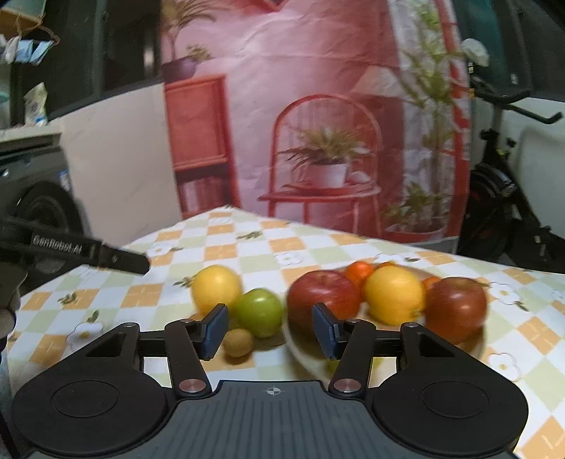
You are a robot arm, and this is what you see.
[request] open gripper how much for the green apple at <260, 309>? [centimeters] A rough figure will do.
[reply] 4 centimetres.
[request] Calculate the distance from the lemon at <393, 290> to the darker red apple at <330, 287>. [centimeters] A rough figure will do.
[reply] 6 centimetres.
